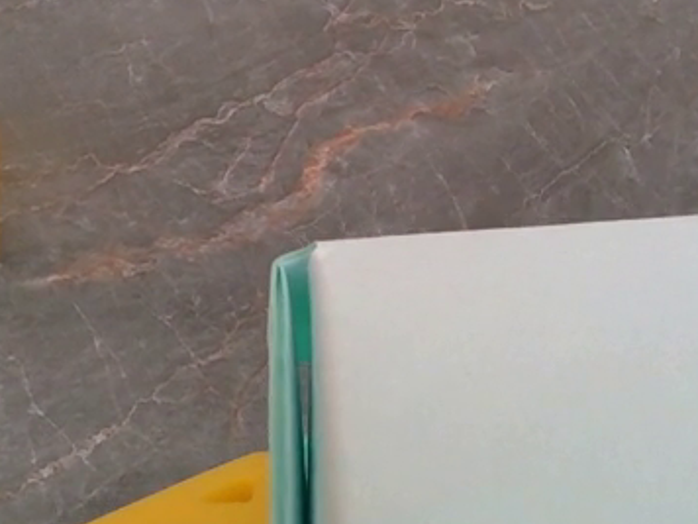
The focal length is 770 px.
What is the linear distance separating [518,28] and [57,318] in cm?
20.7

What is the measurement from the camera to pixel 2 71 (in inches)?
9.45

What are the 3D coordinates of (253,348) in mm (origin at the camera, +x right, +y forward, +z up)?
(-29, 238, -26)

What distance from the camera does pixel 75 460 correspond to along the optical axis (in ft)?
0.701

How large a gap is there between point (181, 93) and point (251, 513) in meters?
0.204

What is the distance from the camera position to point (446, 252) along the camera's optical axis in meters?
0.088

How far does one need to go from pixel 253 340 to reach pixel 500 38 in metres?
0.158

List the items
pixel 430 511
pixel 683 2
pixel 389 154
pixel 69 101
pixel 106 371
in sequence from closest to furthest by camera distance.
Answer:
pixel 430 511, pixel 106 371, pixel 69 101, pixel 389 154, pixel 683 2

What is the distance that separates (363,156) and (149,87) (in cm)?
7.7

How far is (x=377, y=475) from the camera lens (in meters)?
0.072

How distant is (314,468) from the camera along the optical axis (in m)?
0.074

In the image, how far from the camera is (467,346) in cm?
8.1

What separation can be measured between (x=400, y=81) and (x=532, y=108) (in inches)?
2.10

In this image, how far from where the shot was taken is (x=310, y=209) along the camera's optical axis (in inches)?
10.12

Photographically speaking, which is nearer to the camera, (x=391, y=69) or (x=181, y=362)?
(x=181, y=362)

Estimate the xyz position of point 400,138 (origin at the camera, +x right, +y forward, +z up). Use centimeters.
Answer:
(1.8, 27.6, 4.4)

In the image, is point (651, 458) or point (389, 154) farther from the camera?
point (389, 154)

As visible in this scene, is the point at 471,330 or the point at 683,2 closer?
the point at 471,330

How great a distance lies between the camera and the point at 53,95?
243 mm

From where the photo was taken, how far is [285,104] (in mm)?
266

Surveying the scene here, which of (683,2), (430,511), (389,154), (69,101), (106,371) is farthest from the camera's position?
(683,2)

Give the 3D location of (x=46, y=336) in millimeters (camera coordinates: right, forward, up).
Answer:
(-88, 221, -22)

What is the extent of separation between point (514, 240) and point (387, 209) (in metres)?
0.177
